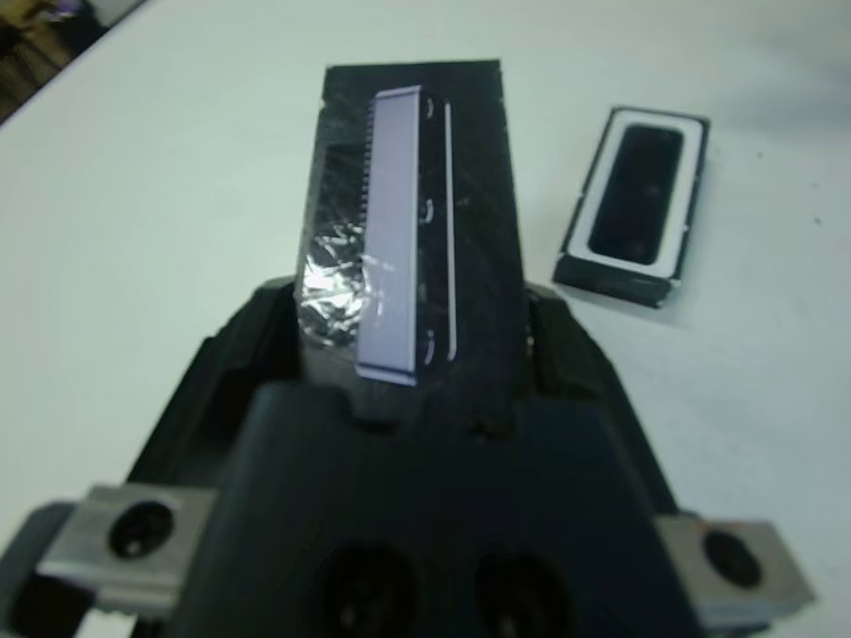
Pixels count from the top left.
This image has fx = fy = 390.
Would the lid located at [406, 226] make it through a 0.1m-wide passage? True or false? true
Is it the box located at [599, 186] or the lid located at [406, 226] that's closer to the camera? the lid
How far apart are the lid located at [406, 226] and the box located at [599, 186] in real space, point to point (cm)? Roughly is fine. ~14cm
